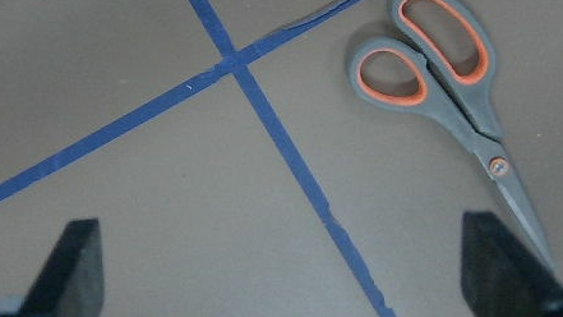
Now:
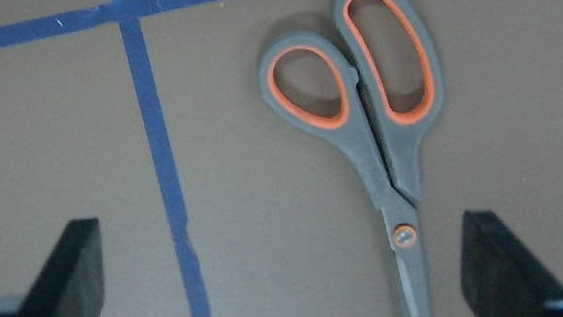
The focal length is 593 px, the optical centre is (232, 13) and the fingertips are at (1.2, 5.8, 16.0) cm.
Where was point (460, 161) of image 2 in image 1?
[523, 97]
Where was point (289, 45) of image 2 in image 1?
[366, 52]
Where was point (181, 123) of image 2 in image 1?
[302, 133]
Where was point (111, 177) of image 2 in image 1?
[261, 188]
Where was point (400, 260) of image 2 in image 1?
[500, 185]
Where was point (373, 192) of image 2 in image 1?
[464, 141]
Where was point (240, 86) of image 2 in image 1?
[338, 92]
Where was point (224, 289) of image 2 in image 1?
[372, 248]
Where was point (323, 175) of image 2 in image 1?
[422, 140]
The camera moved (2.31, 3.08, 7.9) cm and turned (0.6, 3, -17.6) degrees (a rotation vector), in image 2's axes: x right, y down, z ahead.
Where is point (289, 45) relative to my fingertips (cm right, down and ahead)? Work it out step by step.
Match in image 1: (366, 52)
Lens distortion: small
Corrected for the turn = (366, 52) rotated by (-0.6, -3, 17.6) degrees = (316, 91)
Disparity in y = 91 - 45 = 46 px
Pixels from centre = 91 - 13 = 78 px
Depth = (focal length · move down - pixels from centre · move ahead) / disparity = (593 · 3.08 - 78 · 7.9) / 46 = (1826.44 - 616.2) / 46 = 1210.24 / 46 = 26.3 cm
Right of the camera = (x - centre x) · depth / focal length = (289 - 232) · 26.3 / 593 = 2.5 cm
Down from the camera = (y - centre y) · depth / focal length = (45 - 13) · 26.3 / 593 = 1.4 cm
From the fingertips = (right, down, depth) - fingertips = (2.5, 1.4, 26.3) - (1.2, 5.8, 16.0) = (1.3, -4.4, 10.3) cm
Between the fingers? no
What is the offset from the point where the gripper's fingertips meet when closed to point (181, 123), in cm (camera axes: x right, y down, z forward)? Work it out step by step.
Match in image 1: (302, 133)
Lens distortion: small
Corrected for the turn = (302, 133) rotated by (-0.6, -3, 17.6) degrees = (231, 150)
Disparity in x = 231 - 181 = 50 px
Pixels from centre = 231 - 232 = -1 px
Depth = (focal length · move right - pixels from centre · move ahead) / disparity = (593 · 2.31 - (-1) · 7.9) / 50 = (1369.83 - (-7.9)) / 50 = 1377.73 / 50 = 27.6 cm
Right of the camera = (x - centre x) · depth / focal length = (181 - 232) · 27.6 / 593 = -2.4 cm
Down from the camera = (y - centre y) · depth / focal length = (123 - 13) · 27.6 / 593 = 5.1 cm
From the fingertips = (right, down, depth) - fingertips = (-2.4, 5.1, 27.6) - (1.2, 5.8, 16.0) = (-3.6, -0.7, 11.6) cm
Between the fingers? no
